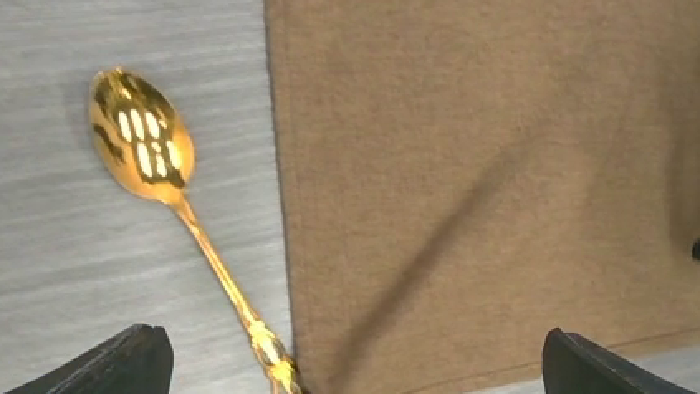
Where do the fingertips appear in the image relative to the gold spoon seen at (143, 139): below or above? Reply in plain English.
The fingertips appear below the gold spoon seen at (143, 139) in the image.

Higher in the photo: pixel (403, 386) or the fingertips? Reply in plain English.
In the photo, the fingertips appear higher than pixel (403, 386).

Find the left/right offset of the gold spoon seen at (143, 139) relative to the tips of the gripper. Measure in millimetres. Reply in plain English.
The sideways correction needed to align the end effector with the gold spoon seen at (143, 139) is 101 mm left.

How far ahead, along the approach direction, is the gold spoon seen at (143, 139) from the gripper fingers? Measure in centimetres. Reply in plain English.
The gold spoon seen at (143, 139) lies ahead of the gripper tips, along the gripper axis, by 15 cm.

